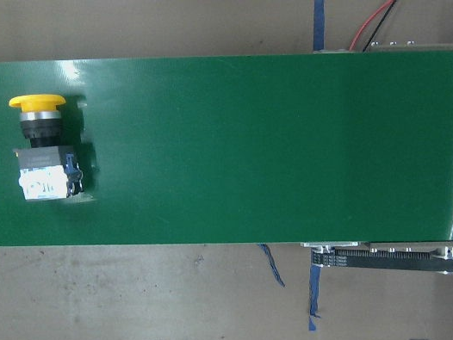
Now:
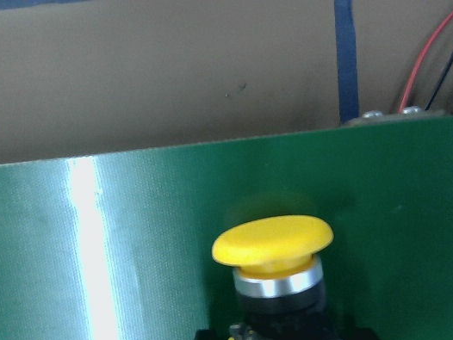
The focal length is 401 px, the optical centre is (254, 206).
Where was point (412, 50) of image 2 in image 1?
[356, 27]
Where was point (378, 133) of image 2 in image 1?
[325, 57]
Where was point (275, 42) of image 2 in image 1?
[280, 18]
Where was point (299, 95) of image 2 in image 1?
[291, 48]
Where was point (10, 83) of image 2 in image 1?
[128, 30]
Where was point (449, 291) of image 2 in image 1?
[356, 137]
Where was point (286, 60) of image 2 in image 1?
[285, 28]
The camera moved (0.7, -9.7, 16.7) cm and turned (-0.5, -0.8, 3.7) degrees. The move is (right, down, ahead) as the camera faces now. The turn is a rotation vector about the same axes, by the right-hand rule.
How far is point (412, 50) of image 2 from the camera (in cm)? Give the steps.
Match in image 1: (356, 27)
Lens distortion: small
With the camera's turn undone = (356, 27) rotated by (0.5, 0.8, -3.7) degrees = (350, 16)
Parallax in x = 350 - 412 = -62 px
Pixels from centre = 350 - 254 = 96 px
Depth = (focal length * move right - pixels from centre * move ahead) / parallax = (401 * 0.7 - 96 * 16.7) / (-62) = (280.7 - 1603.2) / (-62) = -1322.5 / (-62) = 21.3 cm
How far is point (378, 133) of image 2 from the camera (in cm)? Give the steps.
Match in image 1: (325, 57)
Lens distortion: small
With the camera's turn undone = (325, 57) rotated by (0.5, 0.8, -3.7) degrees = (321, 48)
Parallax in y = 48 - 133 = -85 px
Pixels from centre = 48 - 206 = -158 px
Depth = (focal length * move down - pixels from centre * move ahead) / parallax = (401 * (-9.7) - (-158) * 16.7) / (-85) = (-3889.7 - (-2638.6)) / (-85) = -1251.1 / (-85) = 14.7 cm
